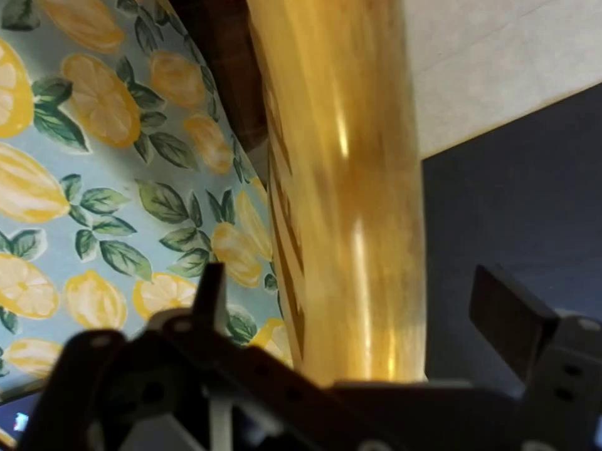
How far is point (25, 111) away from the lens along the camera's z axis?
0.329 meters

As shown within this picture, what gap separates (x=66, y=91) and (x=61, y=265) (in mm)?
166

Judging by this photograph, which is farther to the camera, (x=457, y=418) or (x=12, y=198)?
(x=12, y=198)

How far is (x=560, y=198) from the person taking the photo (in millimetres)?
1187

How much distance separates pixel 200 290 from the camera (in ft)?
0.435

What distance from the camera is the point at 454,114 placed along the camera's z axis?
109.9 centimetres

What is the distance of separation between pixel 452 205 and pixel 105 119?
1.039 meters

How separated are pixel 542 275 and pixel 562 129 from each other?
1.413 ft

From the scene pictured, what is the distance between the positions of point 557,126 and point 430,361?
83.7 cm

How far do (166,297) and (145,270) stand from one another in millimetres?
34

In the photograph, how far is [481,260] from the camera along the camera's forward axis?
52.17 inches

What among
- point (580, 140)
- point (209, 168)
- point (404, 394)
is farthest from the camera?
point (580, 140)

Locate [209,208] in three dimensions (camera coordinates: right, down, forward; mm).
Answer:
(-90, -17, 445)

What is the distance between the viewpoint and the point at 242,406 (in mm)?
88

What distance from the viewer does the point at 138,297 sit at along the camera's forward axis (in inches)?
16.72

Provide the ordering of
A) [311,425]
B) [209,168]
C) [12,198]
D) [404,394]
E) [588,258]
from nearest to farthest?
[311,425] < [404,394] < [12,198] < [209,168] < [588,258]

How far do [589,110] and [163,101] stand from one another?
3.249 ft

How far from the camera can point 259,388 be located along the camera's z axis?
0.283 feet

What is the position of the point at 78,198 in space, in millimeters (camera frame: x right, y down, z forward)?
(-185, -23, 369)

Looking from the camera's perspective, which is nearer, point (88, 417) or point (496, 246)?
point (88, 417)

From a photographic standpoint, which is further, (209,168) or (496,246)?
(496,246)

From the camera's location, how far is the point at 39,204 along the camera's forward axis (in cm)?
37.5

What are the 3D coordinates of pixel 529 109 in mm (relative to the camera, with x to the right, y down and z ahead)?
(508, -260, 1072)
